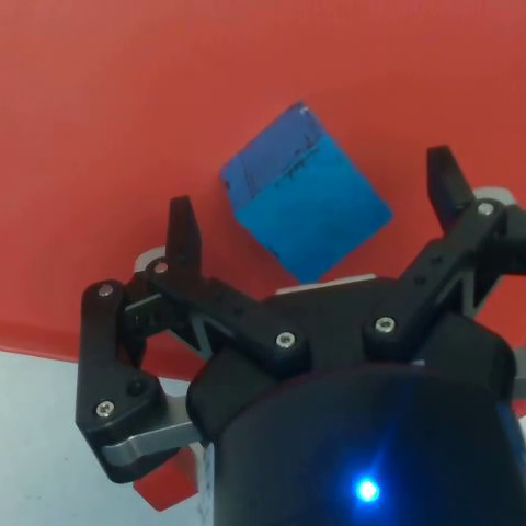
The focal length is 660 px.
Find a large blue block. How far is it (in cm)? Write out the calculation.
Pixel: (305, 192)
Endpoints: (253, 139), (347, 254)
Size in pixels = sqrt((347 - 253)**2 + (254 - 139)**2) = 149 px
True size ~ 6.6 cm
Distance = focal length * true size / size in pixels = 660 * 6.6 / 149 = 29.2 cm
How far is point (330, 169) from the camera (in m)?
0.261
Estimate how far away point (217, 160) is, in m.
0.307
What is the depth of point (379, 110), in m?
0.303
